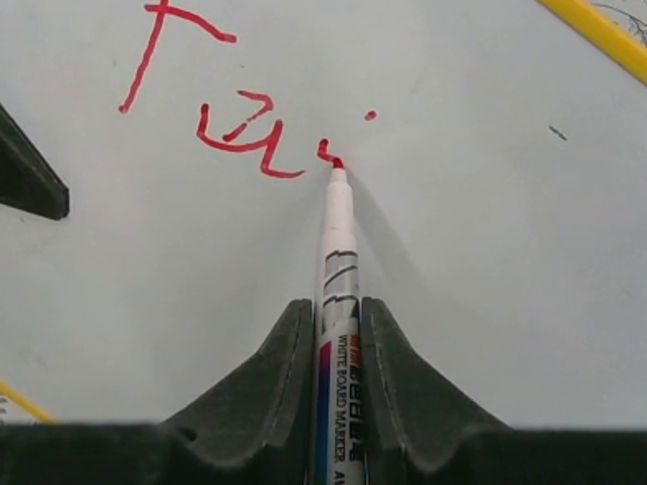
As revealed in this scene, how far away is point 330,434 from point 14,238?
0.596 feet

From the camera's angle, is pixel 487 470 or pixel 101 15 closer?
pixel 487 470

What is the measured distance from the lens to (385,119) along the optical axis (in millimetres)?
172

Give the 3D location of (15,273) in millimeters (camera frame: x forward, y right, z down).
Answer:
(255, -120, 12)

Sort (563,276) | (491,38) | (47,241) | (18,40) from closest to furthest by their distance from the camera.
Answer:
(491,38) → (563,276) → (18,40) → (47,241)

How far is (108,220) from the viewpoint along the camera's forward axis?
0.738 ft

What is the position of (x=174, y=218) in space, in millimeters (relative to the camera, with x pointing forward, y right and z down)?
(214, -49, -8)

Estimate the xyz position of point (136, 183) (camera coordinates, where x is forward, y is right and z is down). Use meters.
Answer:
(0.212, -0.061, -0.019)

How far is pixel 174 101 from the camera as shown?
0.192 m

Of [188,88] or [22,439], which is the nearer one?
[22,439]

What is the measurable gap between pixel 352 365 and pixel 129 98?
11.8cm

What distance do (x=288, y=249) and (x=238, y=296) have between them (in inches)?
1.13

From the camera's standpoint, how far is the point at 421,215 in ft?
0.597

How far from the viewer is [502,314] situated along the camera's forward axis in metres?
0.188

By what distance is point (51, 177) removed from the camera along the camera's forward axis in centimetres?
22.2

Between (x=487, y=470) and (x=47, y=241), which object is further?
(x=47, y=241)

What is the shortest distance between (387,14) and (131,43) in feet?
0.251

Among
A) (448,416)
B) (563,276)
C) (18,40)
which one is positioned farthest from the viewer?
(18,40)

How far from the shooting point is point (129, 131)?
0.203 meters

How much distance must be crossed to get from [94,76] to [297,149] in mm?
67

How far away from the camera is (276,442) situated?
0.074m

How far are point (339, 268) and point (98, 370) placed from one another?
0.523 ft

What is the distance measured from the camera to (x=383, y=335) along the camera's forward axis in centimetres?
12.1
